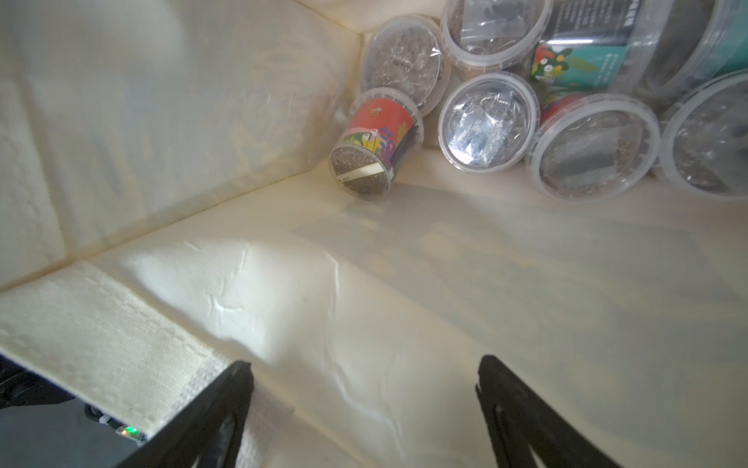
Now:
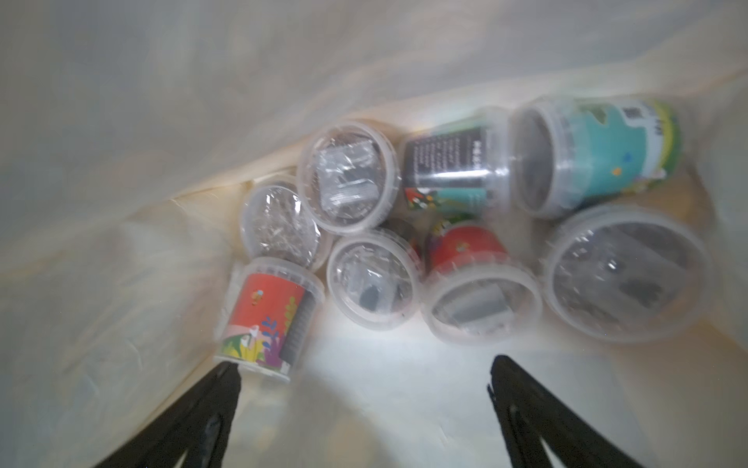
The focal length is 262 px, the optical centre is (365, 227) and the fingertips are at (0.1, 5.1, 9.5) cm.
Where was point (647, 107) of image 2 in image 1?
out of view
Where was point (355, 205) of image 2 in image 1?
[496, 40]
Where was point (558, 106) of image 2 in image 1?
out of view
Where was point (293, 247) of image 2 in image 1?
[409, 86]
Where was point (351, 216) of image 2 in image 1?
[488, 51]
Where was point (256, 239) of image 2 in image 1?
[375, 74]
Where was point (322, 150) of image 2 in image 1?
out of view
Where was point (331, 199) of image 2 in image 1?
[474, 29]
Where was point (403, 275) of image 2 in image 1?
[517, 123]
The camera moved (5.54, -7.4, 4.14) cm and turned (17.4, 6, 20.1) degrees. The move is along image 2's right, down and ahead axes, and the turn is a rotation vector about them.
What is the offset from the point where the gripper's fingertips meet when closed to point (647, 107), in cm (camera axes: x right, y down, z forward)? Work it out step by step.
Match in image 1: out of view, so can't triangulate
Depth ≈ 12.2 cm
Right of the camera ≈ 13.2 cm
Down from the camera ≈ -5.2 cm
From the fingertips = (right, down, depth) − fingertips = (13.2, -5.2, 12.2) − (0.1, 5.1, 9.5) = (13.1, -10.3, 2.7) cm
Between the fingers? no
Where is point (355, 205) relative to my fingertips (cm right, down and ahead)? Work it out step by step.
Match in image 1: (496, 40)
Lens distortion: small, but non-square pixels can throw off triangulation
Depth ≈ 18.6 cm
Right of the camera ≈ -0.7 cm
Down from the camera ≈ -1.4 cm
From the fingertips = (right, down, depth) − fingertips = (-0.7, -1.4, 18.6) − (0.1, 5.1, 9.5) = (-0.8, -6.5, 9.1) cm
Between the fingers? no
